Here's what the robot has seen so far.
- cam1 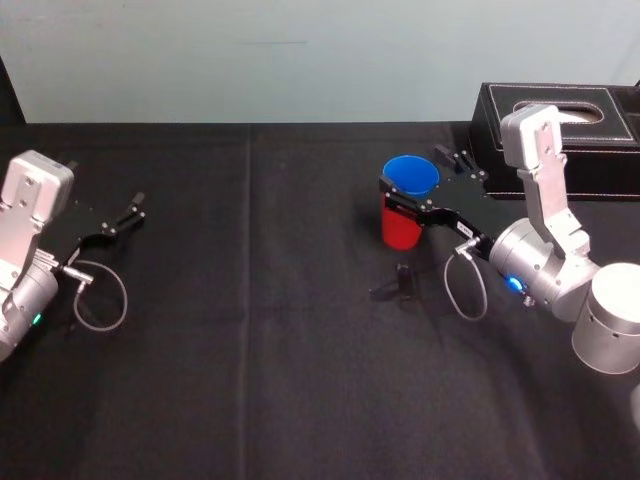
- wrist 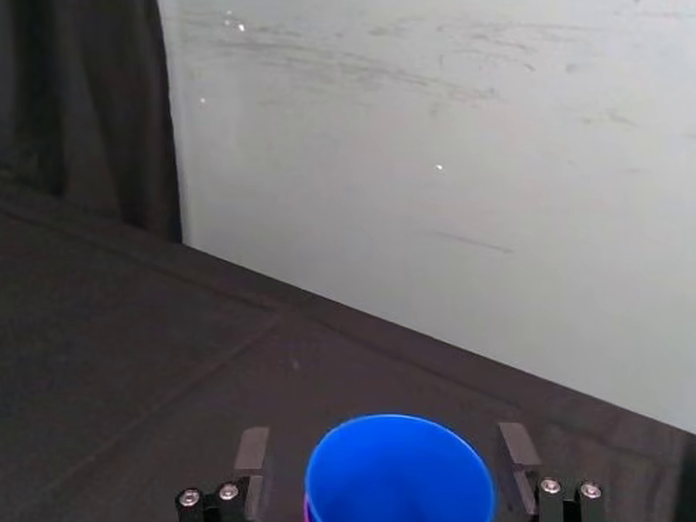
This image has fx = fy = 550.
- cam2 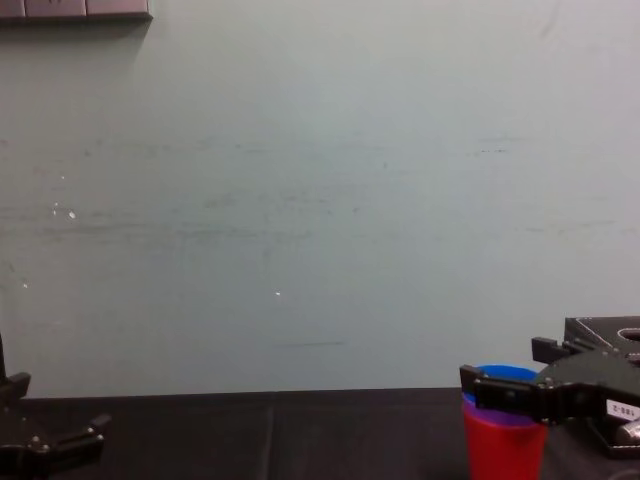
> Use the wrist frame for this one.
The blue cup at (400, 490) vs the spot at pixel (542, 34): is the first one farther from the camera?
no
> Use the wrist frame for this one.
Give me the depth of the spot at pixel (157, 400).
0.362 m
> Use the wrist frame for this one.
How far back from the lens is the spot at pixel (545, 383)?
0.397 m
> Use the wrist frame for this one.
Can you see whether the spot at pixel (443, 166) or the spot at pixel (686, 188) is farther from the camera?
the spot at pixel (443, 166)
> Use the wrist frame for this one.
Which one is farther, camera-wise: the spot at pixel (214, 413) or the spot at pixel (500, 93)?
the spot at pixel (500, 93)
